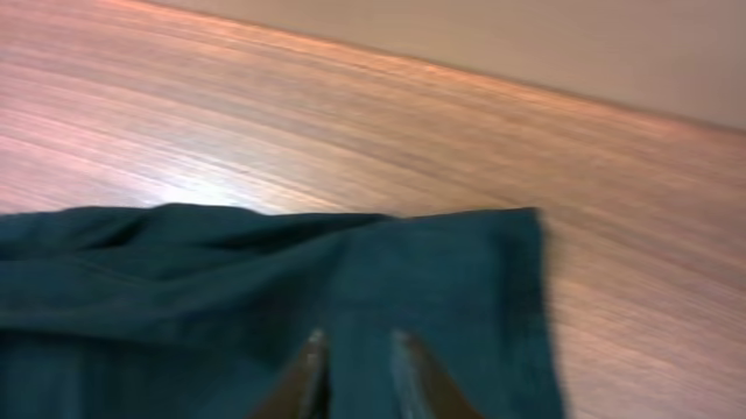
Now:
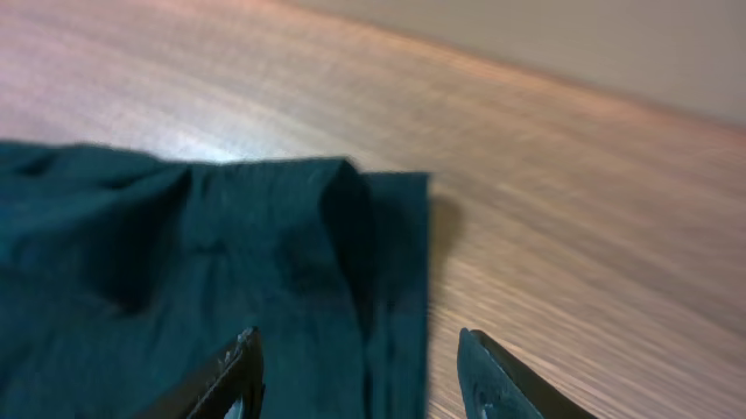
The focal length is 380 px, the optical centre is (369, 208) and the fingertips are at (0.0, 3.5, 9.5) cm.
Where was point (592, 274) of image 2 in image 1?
[683, 279]
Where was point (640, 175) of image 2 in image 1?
[703, 188]
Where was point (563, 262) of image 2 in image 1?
[655, 271]
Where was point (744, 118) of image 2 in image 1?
out of view
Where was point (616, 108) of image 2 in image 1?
[673, 129]
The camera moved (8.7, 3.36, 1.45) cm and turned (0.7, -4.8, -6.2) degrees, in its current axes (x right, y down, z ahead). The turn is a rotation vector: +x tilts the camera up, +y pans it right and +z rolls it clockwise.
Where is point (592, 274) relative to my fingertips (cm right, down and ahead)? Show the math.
In image 1: (683, 279)
Lens distortion: small
Corrected for the turn = (683, 279) rotated by (-0.7, 4.8, 6.2) degrees = (731, 328)
Parallax in x = 731 - 592 = 139 px
Pixels from centre = 731 - 369 = 362 px
Depth = (focal length · move right - pixels from centre · move ahead) / parallax = (380 · 8.7 - 362 · 1.45) / 139 = (3306 - 524.9) / 139 = 2781.1 / 139 = 20.0 cm
Right of the camera ≈ 11.9 cm
Down from the camera ≈ 3.5 cm
Offset = (right, down, depth) - fingertips = (11.9, 3.5, 20.0) - (0.0, 3.5, 9.5) = (11.9, 0.0, 10.5) cm
Would the fingertips close on that exact spot? no
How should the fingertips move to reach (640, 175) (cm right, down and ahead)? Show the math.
In image 1: (703, 188)
Lens distortion: small
Corrected for the turn = (703, 188) rotated by (-0.7, 4.8, 6.2) degrees = (764, 232)
Parallax in x = 764 - 640 = 124 px
Pixels from centre = 764 - 369 = 395 px
Depth = (focal length · move right - pixels from centre · move ahead) / parallax = (380 · 8.7 - 395 · 1.45) / 124 = (3306 - 572.75) / 124 = 2733.25 / 124 = 22.0 cm
Right of the camera ≈ 15.9 cm
Down from the camera ≈ -2.0 cm
Offset = (right, down, depth) - fingertips = (15.9, -2.0, 22.0) - (0.0, 3.5, 9.5) = (15.9, -5.5, 12.5) cm
Would the fingertips close on that exact spot? no
